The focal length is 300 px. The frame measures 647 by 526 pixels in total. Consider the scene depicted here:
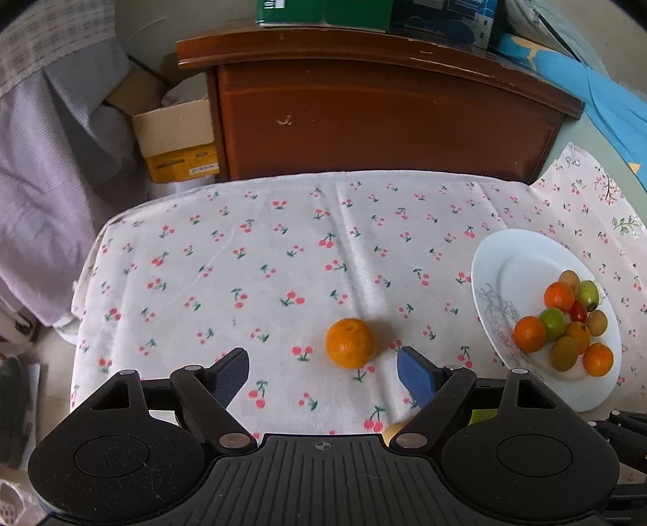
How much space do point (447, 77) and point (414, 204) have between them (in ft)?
0.48

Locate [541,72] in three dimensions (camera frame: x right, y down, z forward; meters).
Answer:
(0.345, -0.330, 0.299)

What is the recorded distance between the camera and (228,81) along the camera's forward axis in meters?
0.22

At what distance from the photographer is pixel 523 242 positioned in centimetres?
27.7

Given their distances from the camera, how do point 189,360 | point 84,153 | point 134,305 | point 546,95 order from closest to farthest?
point 189,360, point 134,305, point 546,95, point 84,153

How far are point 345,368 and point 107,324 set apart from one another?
19.3 cm

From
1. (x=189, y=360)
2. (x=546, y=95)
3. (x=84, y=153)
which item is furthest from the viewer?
(x=84, y=153)

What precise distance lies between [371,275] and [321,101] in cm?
17.4

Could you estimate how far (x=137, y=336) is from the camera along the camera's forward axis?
0.20 m

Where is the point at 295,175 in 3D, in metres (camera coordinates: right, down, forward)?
(-0.032, -0.114, 0.315)

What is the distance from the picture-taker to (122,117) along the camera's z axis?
0.32 m

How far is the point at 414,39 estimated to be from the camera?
19.8cm

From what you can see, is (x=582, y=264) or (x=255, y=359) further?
(x=582, y=264)

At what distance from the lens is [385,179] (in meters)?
0.33

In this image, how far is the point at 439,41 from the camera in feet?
0.78

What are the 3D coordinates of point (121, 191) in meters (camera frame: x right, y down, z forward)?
(-0.321, -0.139, 0.382)

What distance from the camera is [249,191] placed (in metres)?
0.30

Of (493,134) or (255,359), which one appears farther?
(493,134)

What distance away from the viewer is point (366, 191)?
0.31 meters

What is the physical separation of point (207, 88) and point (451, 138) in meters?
0.27

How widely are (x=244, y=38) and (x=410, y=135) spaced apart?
0.666ft

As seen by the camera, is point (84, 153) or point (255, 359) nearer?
point (255, 359)

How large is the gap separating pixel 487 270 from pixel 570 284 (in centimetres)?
9.8
